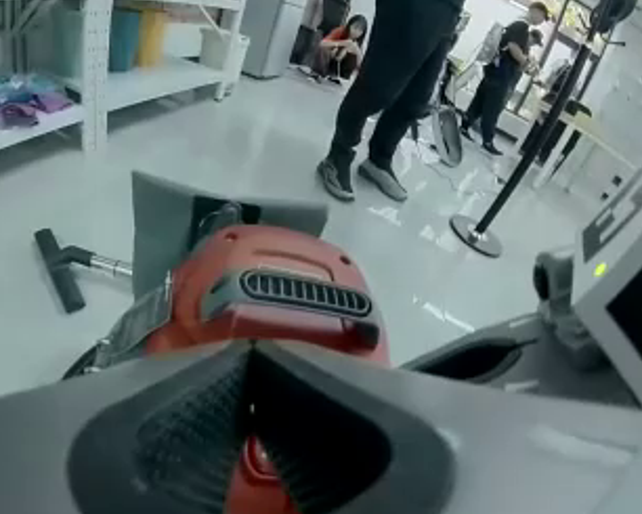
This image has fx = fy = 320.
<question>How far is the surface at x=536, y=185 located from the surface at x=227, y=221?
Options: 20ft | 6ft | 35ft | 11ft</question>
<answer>11ft</answer>
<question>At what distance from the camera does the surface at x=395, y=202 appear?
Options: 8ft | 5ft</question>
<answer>5ft</answer>
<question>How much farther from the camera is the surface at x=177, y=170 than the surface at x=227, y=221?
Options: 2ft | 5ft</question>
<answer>2ft</answer>
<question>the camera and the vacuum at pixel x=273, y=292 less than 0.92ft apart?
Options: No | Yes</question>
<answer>Yes</answer>
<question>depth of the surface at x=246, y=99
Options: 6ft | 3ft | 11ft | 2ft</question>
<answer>6ft</answer>
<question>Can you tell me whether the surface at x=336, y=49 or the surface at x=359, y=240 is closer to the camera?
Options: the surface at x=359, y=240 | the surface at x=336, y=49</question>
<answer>the surface at x=359, y=240</answer>
